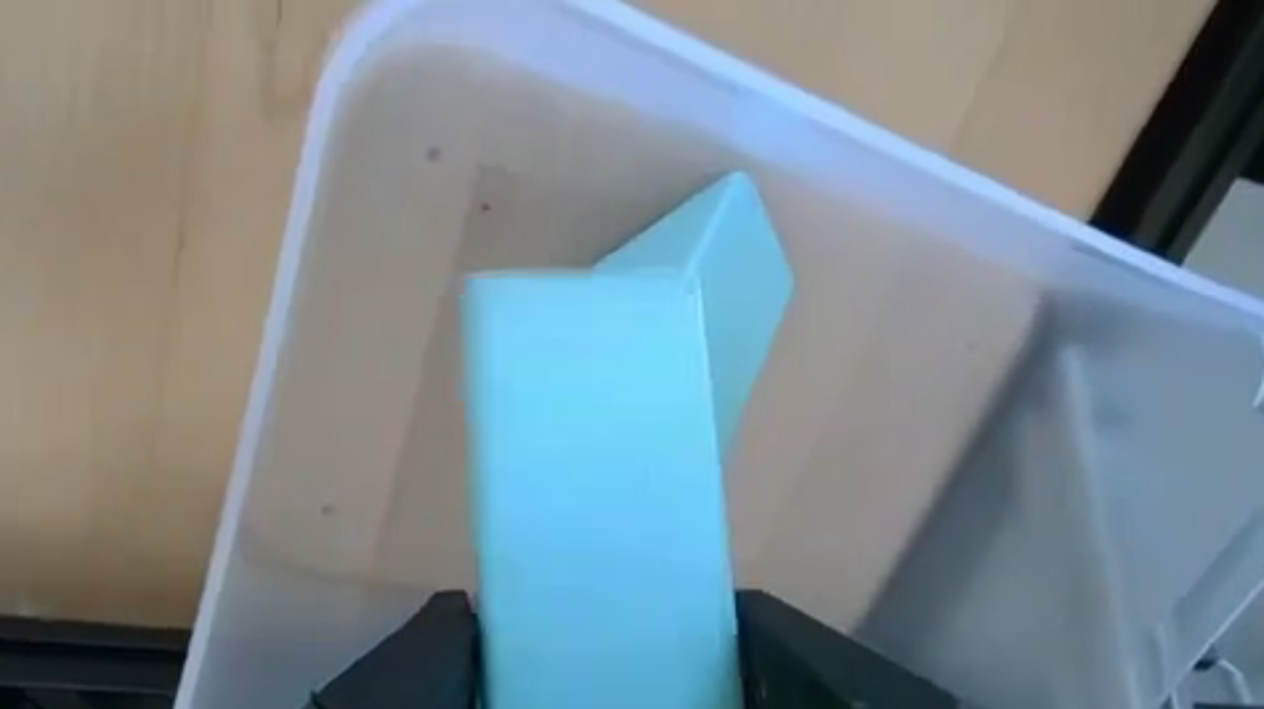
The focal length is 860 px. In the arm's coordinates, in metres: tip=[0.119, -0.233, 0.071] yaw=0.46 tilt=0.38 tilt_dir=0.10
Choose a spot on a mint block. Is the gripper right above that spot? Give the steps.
Mint block: at (601, 516)
Where the gripper would land: (594, 634)
Error right in the image ≈ -0.002 m
Error up in the image ≈ 0.021 m
Image right, in the arm's axes = (cos(yaw), sin(yaw)) = (cos(0.46), sin(0.46)) = (0.896, 0.444)
Image up, in the arm's axes = (-sin(yaw), cos(yaw)) = (-0.444, 0.896)
Move = error right × image right + error up × image up = -0.002 × (0.896, 0.444) + 0.021 × (-0.444, 0.896) = (-0.011, 0.018) m
Target = tip + move = (0.119, -0.233) + (-0.011, 0.018) = (0.108, -0.215) m
Distance to move = √((-0.011)² + 0.018²) = 0.021 m
Lined up (within 0.02 m)? 0.021 ≥ 0.02, so no
